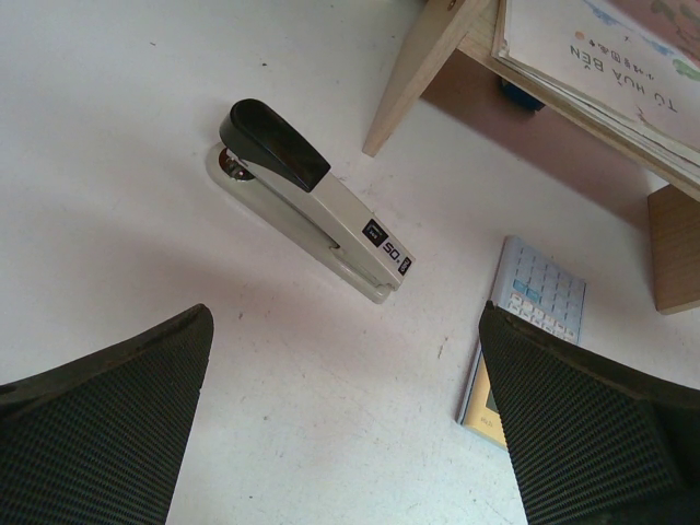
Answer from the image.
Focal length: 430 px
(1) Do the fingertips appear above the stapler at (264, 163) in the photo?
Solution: No
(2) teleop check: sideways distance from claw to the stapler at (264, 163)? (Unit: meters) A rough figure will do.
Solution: Left 0.05 meters
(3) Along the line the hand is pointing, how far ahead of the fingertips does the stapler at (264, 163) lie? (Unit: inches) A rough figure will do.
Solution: Approx. 5 inches
